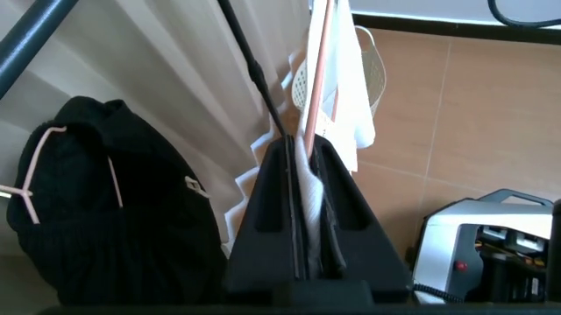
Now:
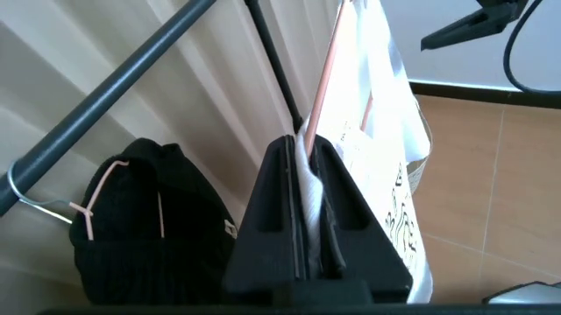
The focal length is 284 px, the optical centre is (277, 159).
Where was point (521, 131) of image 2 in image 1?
[464, 63]
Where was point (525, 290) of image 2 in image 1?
[457, 205]
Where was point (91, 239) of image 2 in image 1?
[36, 222]
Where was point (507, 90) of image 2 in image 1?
[454, 22]
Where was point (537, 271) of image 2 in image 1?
[467, 189]
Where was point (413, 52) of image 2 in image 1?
out of view
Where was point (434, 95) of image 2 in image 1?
[383, 29]
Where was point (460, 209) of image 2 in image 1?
[408, 141]
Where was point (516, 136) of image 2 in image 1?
[459, 69]
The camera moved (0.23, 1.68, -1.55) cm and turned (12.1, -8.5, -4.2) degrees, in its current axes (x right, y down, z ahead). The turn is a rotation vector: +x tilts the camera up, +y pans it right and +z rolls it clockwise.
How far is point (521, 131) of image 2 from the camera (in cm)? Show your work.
Match in image 1: (464, 63)
Lens distortion: small
Without the rotation = (464, 63) rotated by (-12.1, 8.5, 4.2) degrees = (526, 135)
Parallax in x = 526 - 521 = 5 px, too small to triangulate
Depth ≈ 130.8 cm
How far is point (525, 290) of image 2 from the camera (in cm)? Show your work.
Match in image 1: (457, 205)
Lens distortion: small
Without the rotation = (457, 205) rotated by (-12.1, 8.5, 4.2) degrees = (532, 298)
Parallax in y = 298 - 290 = 8 px, too small to triangulate
Depth ≈ 80.4 cm
